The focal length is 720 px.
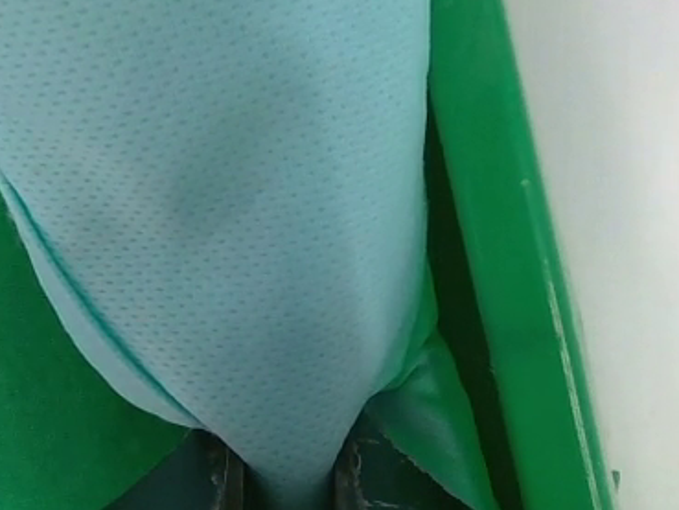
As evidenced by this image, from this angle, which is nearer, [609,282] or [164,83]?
[164,83]

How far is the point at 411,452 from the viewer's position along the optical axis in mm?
122

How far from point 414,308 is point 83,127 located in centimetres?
5.8

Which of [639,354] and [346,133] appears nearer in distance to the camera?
[346,133]

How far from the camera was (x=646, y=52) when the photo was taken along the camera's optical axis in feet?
0.46

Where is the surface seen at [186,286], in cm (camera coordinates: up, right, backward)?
(-0.4, -2.1, -9.5)

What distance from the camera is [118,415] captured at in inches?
5.48

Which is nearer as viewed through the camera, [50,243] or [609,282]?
[50,243]

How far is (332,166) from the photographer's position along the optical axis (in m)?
0.09

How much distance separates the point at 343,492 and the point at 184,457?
2.4 centimetres

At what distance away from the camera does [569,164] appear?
0.15 m

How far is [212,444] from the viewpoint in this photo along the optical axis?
0.331 ft

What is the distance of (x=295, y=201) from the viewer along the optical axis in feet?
0.30

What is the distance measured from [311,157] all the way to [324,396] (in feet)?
0.11

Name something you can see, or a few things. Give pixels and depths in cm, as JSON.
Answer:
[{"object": "t-shirt", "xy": [207, 142], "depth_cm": 9.0}]

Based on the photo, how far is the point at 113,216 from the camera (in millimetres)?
93

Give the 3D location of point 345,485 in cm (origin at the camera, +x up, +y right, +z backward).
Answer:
(-3.0, 0.1, -9.0)
